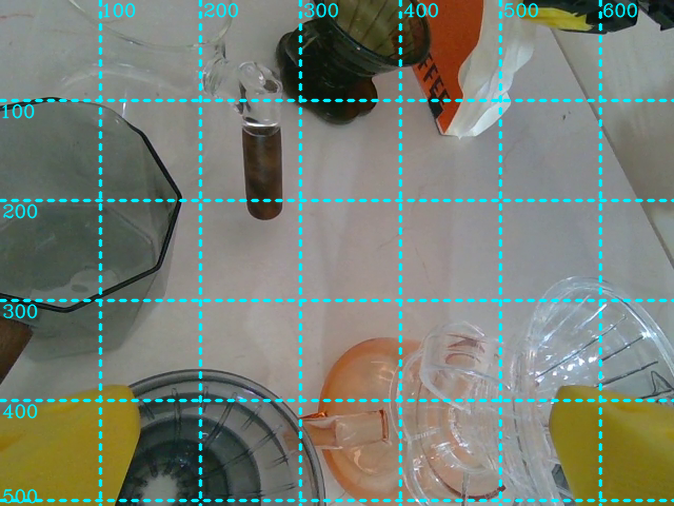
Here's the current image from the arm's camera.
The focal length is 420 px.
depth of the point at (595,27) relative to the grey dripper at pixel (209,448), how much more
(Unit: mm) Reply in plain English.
The point at (595,27) is farther by 111 millimeters.
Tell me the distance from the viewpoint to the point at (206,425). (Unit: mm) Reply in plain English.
182 millimeters from the camera.
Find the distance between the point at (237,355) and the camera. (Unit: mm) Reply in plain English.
Looks like 251 millimeters.
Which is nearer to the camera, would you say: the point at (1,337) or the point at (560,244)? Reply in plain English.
The point at (1,337), it seems.
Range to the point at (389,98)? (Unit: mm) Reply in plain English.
403 millimeters, roughly.
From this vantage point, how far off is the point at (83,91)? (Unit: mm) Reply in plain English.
Looks like 261 millimeters.
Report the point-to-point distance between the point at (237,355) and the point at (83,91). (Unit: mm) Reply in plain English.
Looks like 194 millimeters.
